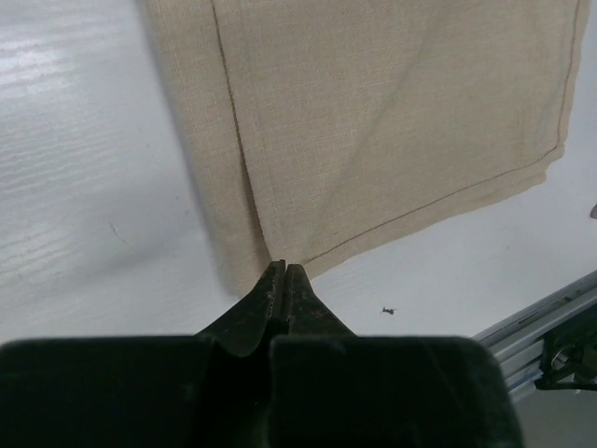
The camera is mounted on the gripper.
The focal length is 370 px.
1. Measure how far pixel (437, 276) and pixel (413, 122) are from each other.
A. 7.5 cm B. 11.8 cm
B
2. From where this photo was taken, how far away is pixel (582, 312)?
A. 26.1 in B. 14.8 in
B
